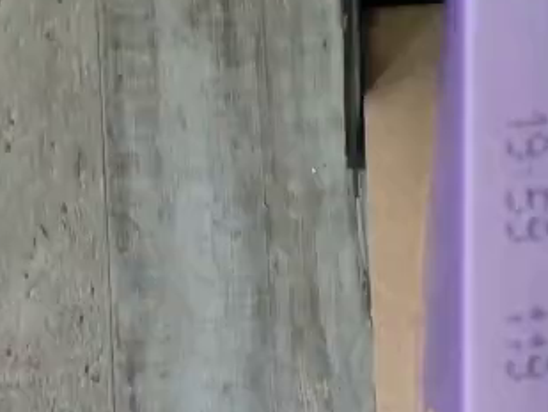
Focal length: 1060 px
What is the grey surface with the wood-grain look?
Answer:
Wood-look planks
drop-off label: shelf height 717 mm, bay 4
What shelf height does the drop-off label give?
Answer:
The label gives a shelf height of 717 mm.
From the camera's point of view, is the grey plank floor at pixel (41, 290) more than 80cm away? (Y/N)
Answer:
N
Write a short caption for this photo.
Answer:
Purple object beside weathered grey planks
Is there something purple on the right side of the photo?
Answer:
Yes, there is a purple object on the right side.
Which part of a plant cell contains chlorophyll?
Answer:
The chloroplast
